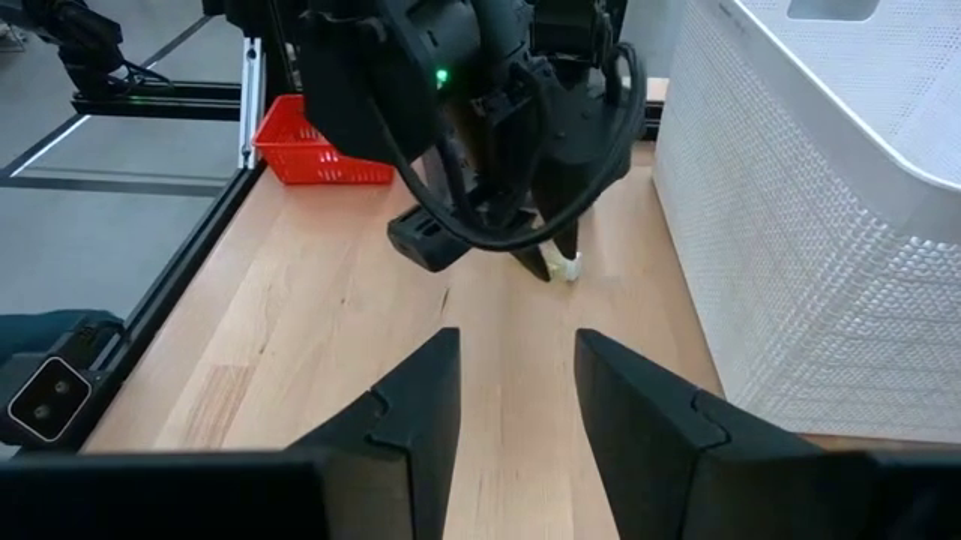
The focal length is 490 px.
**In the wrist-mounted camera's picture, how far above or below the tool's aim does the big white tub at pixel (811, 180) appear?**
12 millimeters up

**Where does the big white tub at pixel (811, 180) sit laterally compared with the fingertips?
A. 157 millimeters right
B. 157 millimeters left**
A

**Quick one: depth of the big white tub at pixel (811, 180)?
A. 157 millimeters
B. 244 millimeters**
B

